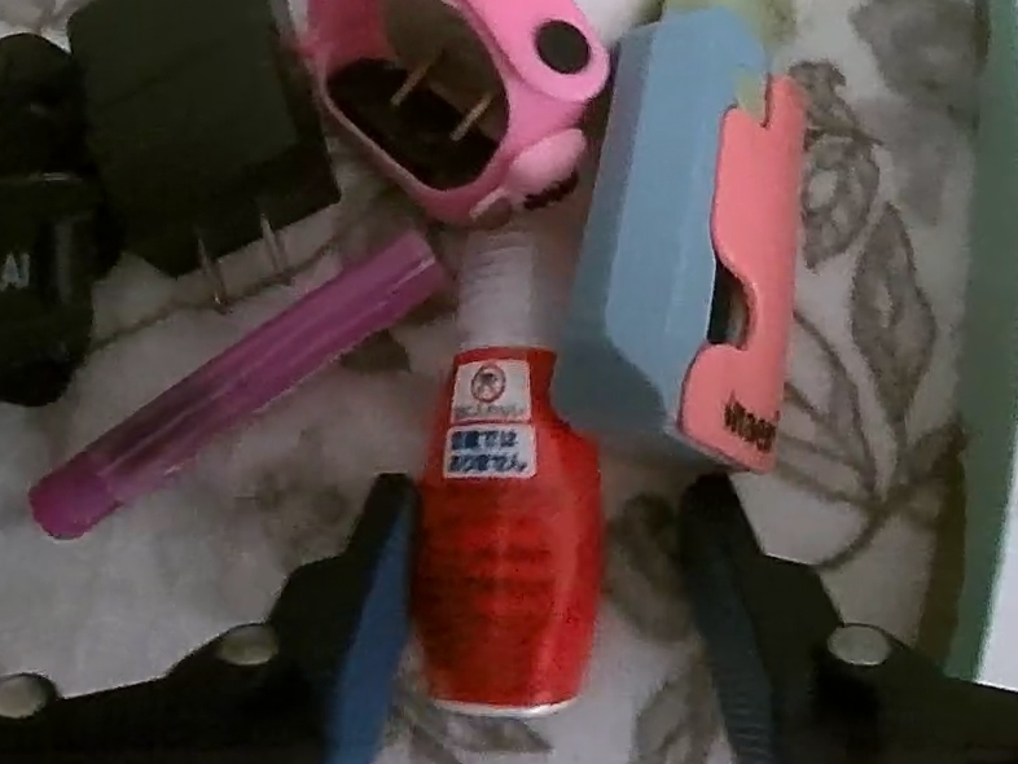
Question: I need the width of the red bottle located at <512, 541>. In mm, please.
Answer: It measures about 25 mm.

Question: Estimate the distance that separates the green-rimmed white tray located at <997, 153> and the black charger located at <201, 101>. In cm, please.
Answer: My estimate is 14.3 cm.

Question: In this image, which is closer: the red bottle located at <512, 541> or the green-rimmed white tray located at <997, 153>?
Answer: The red bottle is closer.

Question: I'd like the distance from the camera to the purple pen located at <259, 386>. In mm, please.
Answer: Close to 124 mm.

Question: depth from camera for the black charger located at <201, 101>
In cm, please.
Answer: I'd say 12.4 cm.

